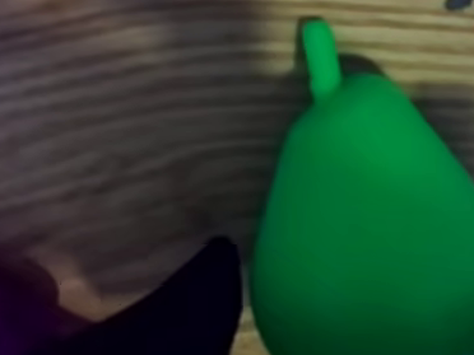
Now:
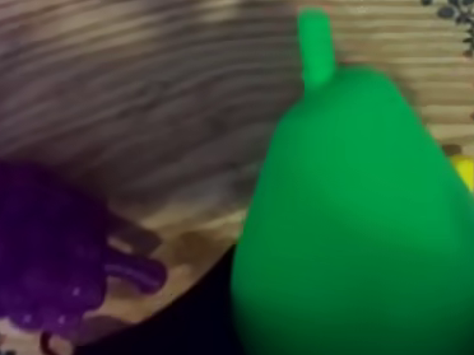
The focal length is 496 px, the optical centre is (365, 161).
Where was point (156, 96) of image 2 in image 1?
[114, 175]
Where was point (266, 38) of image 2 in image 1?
[273, 106]
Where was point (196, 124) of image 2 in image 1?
[170, 214]
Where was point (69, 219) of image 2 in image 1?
[0, 347]
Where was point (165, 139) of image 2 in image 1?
[127, 230]
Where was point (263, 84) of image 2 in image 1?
[264, 169]
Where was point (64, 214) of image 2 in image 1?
out of view
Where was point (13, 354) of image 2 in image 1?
out of view
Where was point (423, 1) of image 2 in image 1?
out of view
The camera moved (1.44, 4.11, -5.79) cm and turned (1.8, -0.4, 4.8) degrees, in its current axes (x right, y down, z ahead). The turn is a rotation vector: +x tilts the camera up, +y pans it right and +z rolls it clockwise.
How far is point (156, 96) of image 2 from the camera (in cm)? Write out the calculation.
In image 1: (114, 175)
Lens distortion: too large to triangulate
Estimated depth ≈ 18.9 cm
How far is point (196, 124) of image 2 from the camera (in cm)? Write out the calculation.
In image 1: (170, 214)
Lens distortion: too large to triangulate
Estimated depth ≈ 19.8 cm
